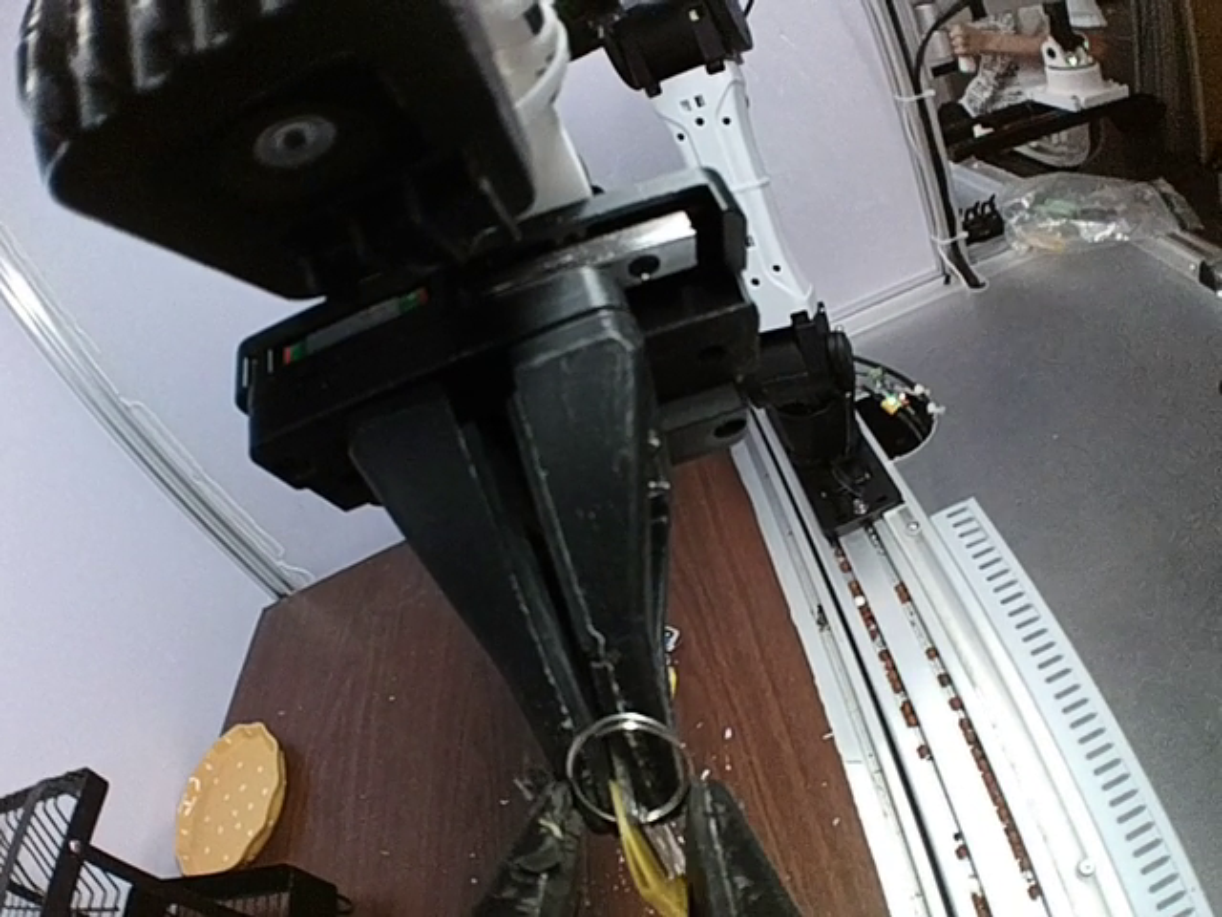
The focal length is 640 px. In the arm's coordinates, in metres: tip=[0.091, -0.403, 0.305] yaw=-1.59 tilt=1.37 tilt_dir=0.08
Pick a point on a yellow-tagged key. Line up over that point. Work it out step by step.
Yellow-tagged key: at (663, 893)
Going straight down, the gripper lands at: (635, 805)
Error right in the image ≈ 0.003 m
Error up in the image ≈ -0.014 m
Image right, in the arm's axes = (cos(yaw), sin(yaw)) = (cos(-1.59), sin(-1.59)) = (-0.019, -1.000)
Image up, in the arm's axes = (-sin(yaw), cos(yaw)) = (1.000, -0.019)
Move = error right * image right + error up * image up = 0.003 * (-0.019, -1.000) + (-0.014) * (1.000, -0.019) = (-0.014, -0.003) m
Goal = tip + move = (0.091, -0.403) + (-0.014, -0.003) = (0.077, -0.406) m
Length of the move = sqrt((-0.014)^2 + (-0.003)^2) = 0.014 m
Lined up already (within 0.02 m)? 0.014 < 0.02, so yes
